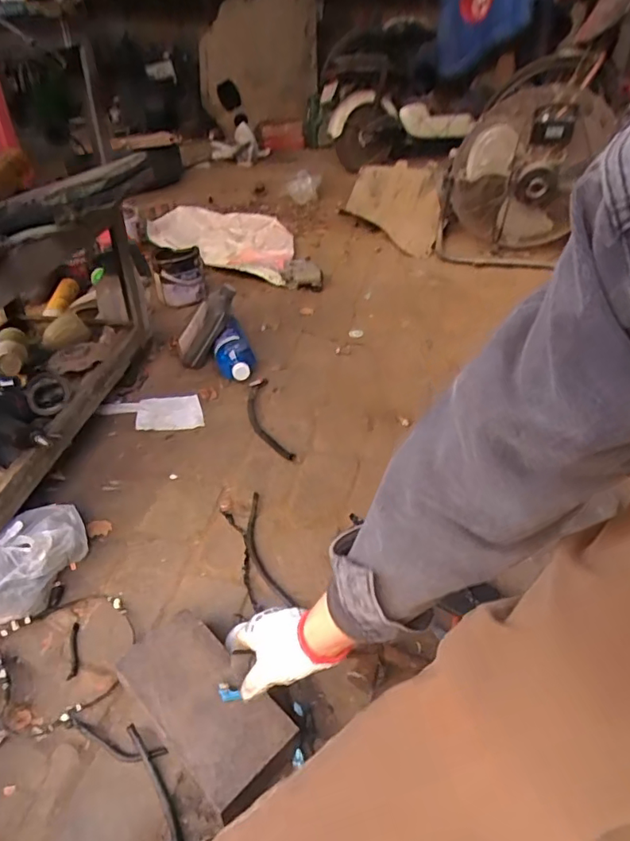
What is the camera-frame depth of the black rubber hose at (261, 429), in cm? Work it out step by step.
Edge pixels: (257, 379), (289, 462)
Actual size across the view: about 19.0 cm
Apparent size = sqrt((289 - 257)^2 + (462 - 379)^2) = 89 px
Focal length: about 530 px
Distance from the camera = focal length * actual size / apparent size = 530 * 19.0 / 89 = 113.1 cm
